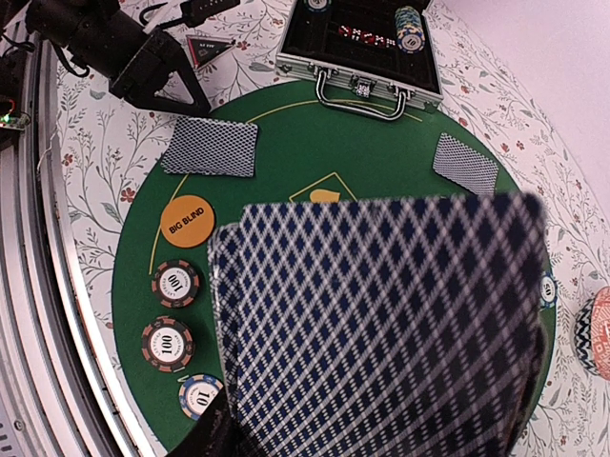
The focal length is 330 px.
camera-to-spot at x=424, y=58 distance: 38.8 cm.
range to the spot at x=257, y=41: 37.3 cm.
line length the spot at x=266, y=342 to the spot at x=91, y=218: 27.8 cm.
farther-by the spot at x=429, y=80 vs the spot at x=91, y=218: 10.6 cm.
